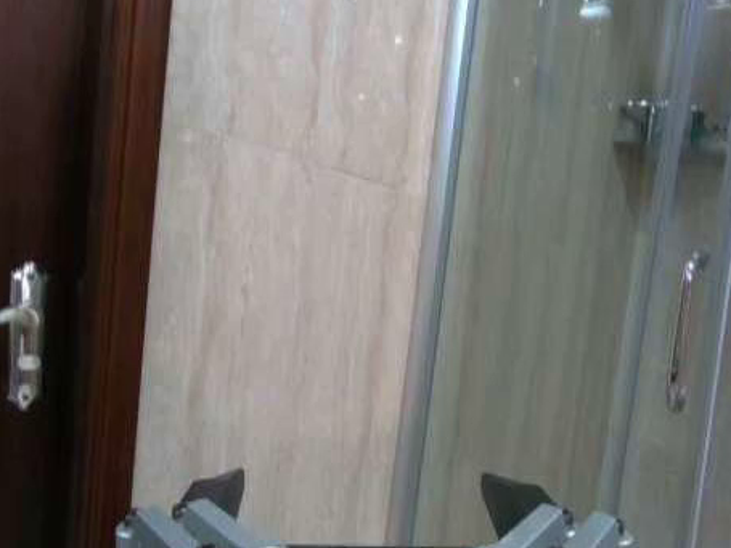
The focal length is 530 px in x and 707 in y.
Is the spot at <587, 139> less than 0.33 m away from where the picture was taken?
[1] No [2] Yes
1
How far does the spot at <307, 404> lie from the point of view of this shot?
[1] 1.448 m [2] 2.449 m [3] 0.856 m
3
In this picture, how far from the camera is the spot at <510, 336>?
[1] 1.417 m [2] 0.862 m
2
If you measured from the camera, would the spot at <726, 111> or the spot at <561, 318> be closer?
[1] the spot at <726, 111> [2] the spot at <561, 318>
1
Estimate depth: the spot at <672, 291>.
[1] 0.382 m [2] 0.704 m [3] 1.299 m
2
How far into the scene is the spot at <84, 111>, counting from the camera?
[1] 0.403 m [2] 0.693 m
2
If you stretched a string from the spot at <726, 111> straight to the spot at <307, 404>, how long would it be?
[1] 0.166 m [2] 0.416 m [3] 0.263 m [4] 0.659 m
4
